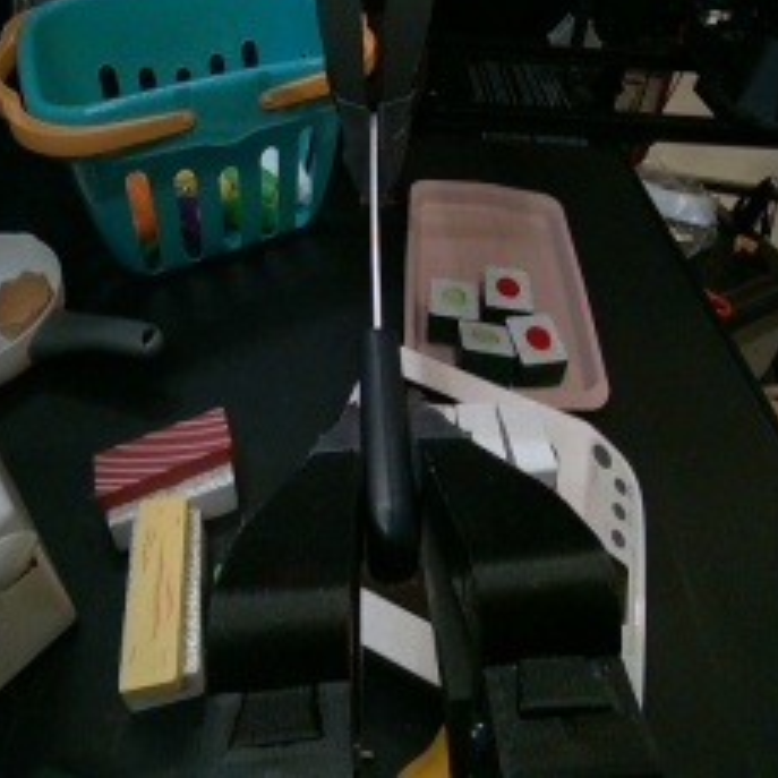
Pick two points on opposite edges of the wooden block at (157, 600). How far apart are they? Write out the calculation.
Physical size: about 2.6 cm
Edge pixels: (127, 599), (184, 602)
Size in the image = sqrt((184 - 127)^2 + (602 - 599)^2) = 57 px
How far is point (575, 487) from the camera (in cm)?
28.7
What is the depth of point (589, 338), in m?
0.381
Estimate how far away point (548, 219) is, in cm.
47.1
